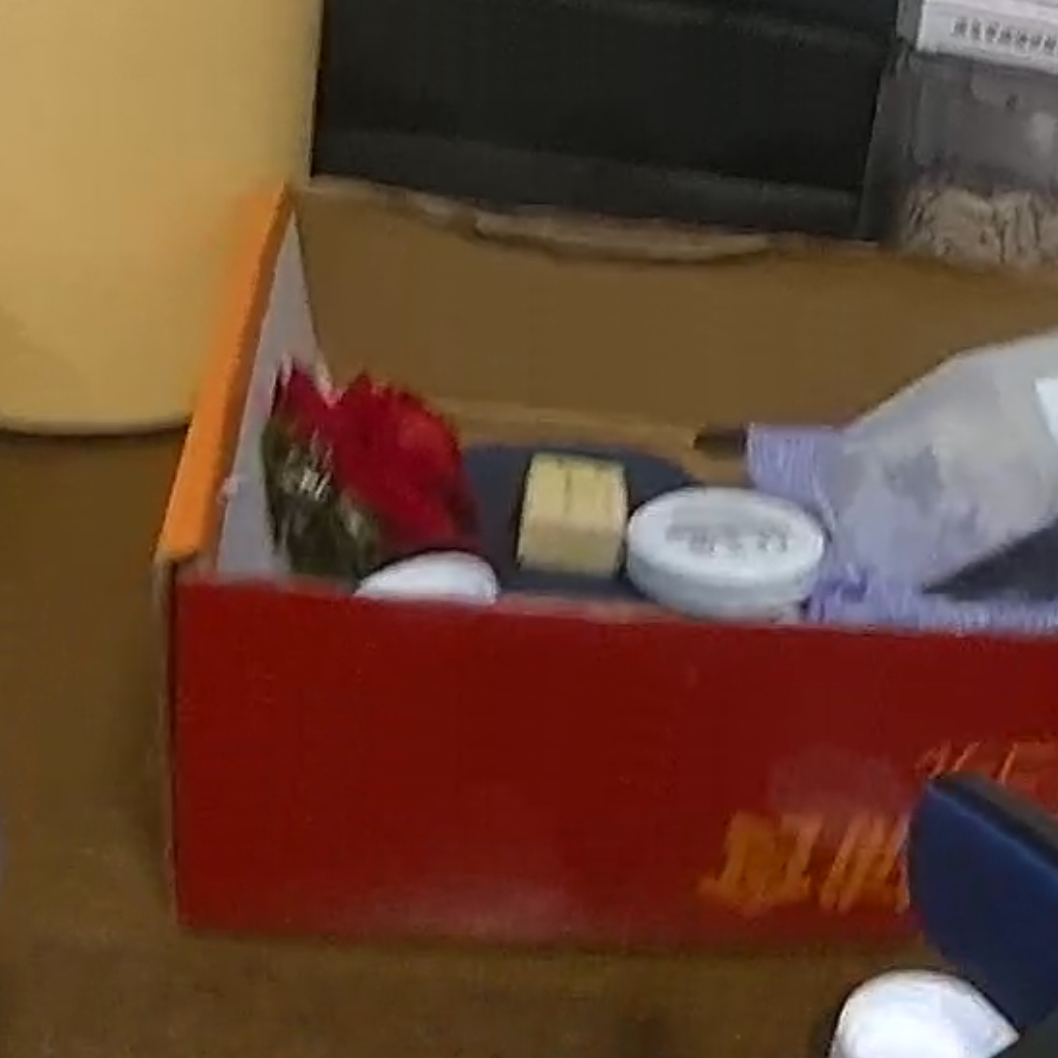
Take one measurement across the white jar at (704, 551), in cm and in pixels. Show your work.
Physical size ≈ 4.0 cm
Endpoints: (626, 545), (824, 562)
Apparent size = √((824 - 626)² + (562 - 545)²) = 199 px
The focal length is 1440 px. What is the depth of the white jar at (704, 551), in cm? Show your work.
Depth = focal length × physical size / apparent size = 1440 × 4.0 / 199 = 28.9 cm
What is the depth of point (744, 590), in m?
0.28
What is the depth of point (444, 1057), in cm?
20.9
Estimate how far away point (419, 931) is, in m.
0.23
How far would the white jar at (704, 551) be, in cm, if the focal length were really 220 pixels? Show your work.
Depth = focal length × physical size / apparent size = 220 × 4.0 / 199 = 4.4 cm
